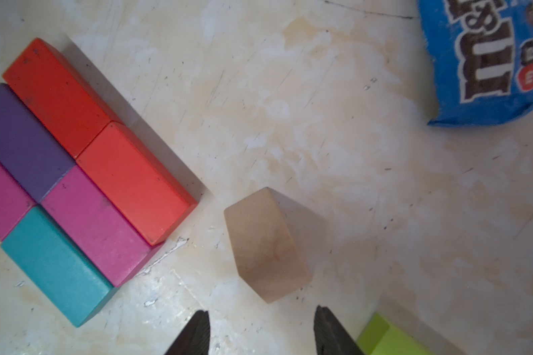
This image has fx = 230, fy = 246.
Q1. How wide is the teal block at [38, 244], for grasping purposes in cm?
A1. Just about 2.9 centimetres.

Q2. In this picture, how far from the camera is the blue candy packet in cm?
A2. Estimated at 11.3 centimetres.

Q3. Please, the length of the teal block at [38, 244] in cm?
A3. 6.2 centimetres.

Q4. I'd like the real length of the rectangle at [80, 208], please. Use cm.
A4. It measures roughly 6.2 centimetres.

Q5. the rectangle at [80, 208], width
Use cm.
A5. Something like 2.8 centimetres.

